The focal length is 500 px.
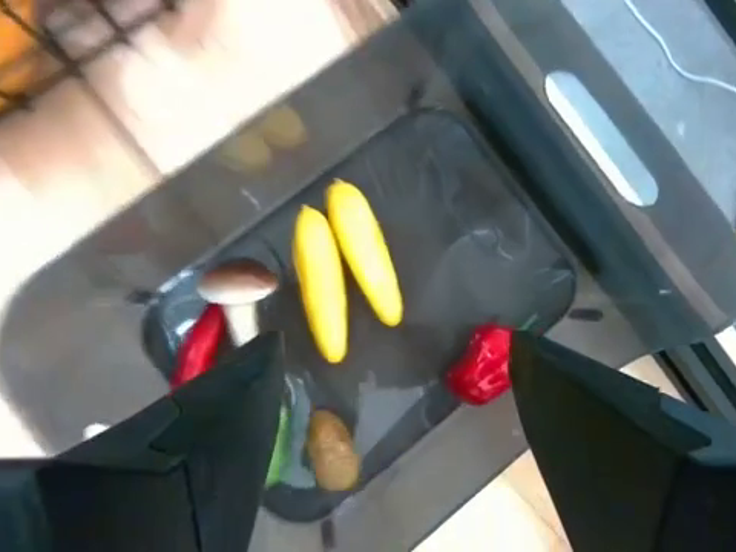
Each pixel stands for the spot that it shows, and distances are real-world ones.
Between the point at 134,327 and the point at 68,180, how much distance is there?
70 mm

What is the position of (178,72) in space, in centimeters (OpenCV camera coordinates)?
(-8.4, -9.1, 22.1)

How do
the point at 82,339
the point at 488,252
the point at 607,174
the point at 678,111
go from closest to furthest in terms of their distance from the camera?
1. the point at 82,339
2. the point at 607,174
3. the point at 488,252
4. the point at 678,111

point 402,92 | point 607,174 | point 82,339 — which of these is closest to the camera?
point 82,339

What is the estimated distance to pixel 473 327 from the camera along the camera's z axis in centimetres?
22.6

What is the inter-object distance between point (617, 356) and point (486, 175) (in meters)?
0.098

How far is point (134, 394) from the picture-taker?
17.2 centimetres

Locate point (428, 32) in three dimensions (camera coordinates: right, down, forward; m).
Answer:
(0.020, -0.080, 0.164)

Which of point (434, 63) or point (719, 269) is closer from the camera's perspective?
point (719, 269)

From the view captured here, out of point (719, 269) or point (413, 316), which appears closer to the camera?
point (719, 269)

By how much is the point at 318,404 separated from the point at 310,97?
12.8 centimetres

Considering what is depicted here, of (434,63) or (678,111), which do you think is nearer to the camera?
(434,63)

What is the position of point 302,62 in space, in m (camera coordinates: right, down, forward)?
(-0.030, -0.098, 0.228)

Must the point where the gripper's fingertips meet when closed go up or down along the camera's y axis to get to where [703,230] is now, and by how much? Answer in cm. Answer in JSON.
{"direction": "up", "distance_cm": 3.3}

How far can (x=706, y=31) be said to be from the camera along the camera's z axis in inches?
47.51

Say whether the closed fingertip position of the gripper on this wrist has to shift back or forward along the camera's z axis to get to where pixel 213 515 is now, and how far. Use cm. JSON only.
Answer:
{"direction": "back", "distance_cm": 4.1}

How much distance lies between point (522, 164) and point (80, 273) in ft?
0.577

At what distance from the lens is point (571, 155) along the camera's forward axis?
0.190m

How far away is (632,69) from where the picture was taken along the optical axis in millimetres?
1184

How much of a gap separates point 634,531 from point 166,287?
0.190 m

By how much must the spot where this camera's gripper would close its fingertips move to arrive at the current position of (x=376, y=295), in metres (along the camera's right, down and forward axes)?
(-0.006, -0.010, 0.098)

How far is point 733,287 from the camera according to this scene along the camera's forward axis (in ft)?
0.513

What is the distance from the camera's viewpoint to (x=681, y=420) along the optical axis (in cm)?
6.7

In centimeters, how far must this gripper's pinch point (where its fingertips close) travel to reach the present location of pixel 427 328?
11.6

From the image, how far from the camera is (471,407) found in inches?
8.49

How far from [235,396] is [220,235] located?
142 millimetres

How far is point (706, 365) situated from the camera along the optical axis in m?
0.221
